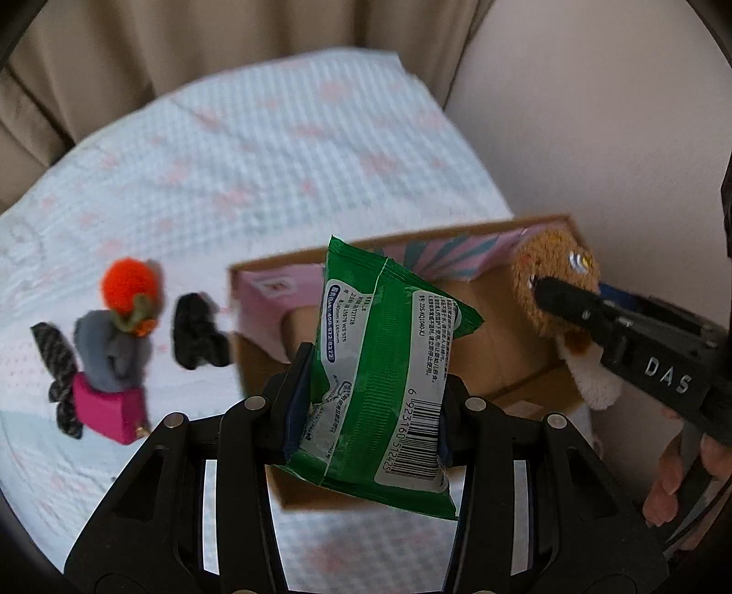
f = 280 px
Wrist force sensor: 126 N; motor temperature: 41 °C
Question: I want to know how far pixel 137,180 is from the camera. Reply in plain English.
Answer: 32.0 cm.

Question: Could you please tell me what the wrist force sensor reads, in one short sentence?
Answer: The wrist force sensor reads 126 N.

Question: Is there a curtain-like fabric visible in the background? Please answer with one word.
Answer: Yes

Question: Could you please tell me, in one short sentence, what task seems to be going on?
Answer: Small items seem to be being moved into or out of an open cardboard box.

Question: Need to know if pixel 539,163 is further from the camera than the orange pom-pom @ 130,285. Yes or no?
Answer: Yes

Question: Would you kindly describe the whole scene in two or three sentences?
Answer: A black gripper holds a shiny green packet with a barcode above an open cardboard box. The box sits on a pale, checked fabric with pink patches, and several small soft items in orange, grey, black and magenta lie to its left. Another black gripper on the right, with a hand near it, holds a fuzzy brown item.

